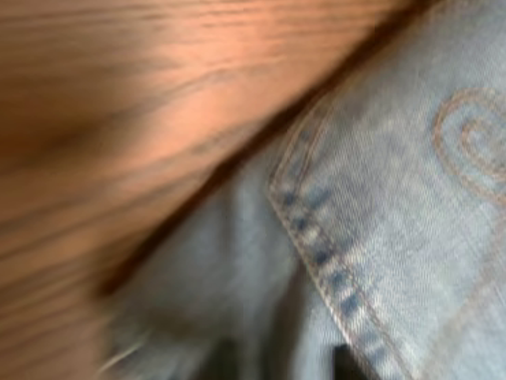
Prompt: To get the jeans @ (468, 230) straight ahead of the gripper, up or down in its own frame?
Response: down

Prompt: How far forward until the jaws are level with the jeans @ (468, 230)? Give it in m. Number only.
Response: 0.09

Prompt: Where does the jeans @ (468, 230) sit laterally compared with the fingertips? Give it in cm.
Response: 8 right

